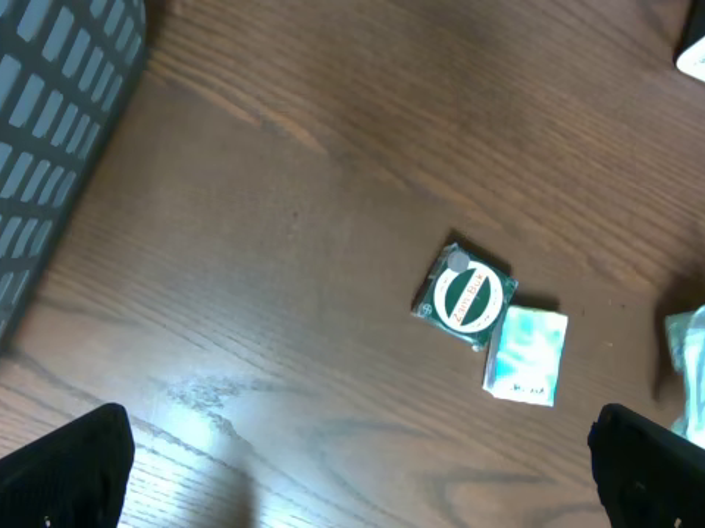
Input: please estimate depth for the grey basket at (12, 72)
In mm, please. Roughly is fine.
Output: Around 213 mm
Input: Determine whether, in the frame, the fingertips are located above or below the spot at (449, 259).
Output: Below
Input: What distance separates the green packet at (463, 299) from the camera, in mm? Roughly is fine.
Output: Around 377 mm
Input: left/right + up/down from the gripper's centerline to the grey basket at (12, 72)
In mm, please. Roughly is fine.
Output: Left by 156 mm and up by 57 mm
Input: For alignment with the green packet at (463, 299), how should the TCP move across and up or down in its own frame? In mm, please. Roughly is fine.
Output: Right by 83 mm and down by 118 mm
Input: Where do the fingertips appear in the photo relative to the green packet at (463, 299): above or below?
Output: Below
